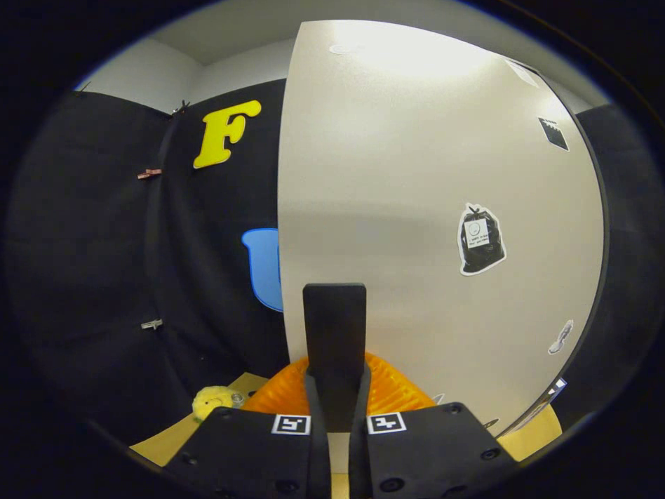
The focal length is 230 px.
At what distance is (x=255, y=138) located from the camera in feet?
2.217

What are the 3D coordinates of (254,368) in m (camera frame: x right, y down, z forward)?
(-0.283, 0.486, 0.686)

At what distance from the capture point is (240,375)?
2.315 feet

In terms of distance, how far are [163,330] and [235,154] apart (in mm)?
820

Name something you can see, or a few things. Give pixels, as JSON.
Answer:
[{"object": "white cabinet door", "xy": [418, 172]}, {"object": "black bag", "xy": [480, 238]}, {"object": "wooden tabletop", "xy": [166, 442]}, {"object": "dark upright handle", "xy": [334, 313]}]

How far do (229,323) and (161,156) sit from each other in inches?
35.16

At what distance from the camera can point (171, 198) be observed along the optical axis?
73.3 cm

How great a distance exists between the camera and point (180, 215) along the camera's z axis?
2.374 feet

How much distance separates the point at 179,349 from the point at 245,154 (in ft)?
2.908

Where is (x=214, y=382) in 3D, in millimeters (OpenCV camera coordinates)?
(-481, 602, 679)

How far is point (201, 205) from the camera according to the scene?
2.331ft

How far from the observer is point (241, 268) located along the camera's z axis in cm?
68.7

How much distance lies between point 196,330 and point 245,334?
0.724ft

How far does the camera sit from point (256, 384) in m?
0.629

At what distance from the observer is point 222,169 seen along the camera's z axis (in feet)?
2.288
